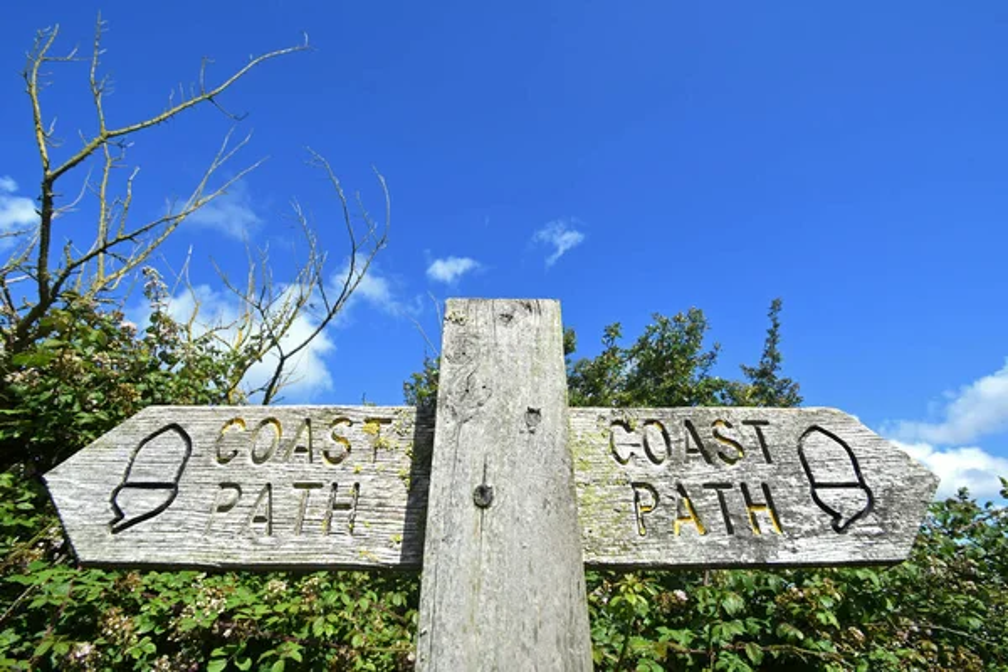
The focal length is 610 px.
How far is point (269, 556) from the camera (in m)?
0.507
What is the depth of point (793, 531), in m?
0.516
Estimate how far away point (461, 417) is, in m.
0.511
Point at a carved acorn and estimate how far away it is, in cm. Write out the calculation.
Location: (150, 477)
Opposite edges: (115, 533), (182, 429)
Span in pixels = sqrt((182 - 115)^2 + (533 - 429)^2) = 124 px
True span: about 11.0 cm
Distance = focal length * true span / span in pixels = 610 * 11.0 / 124 = 54.1 cm
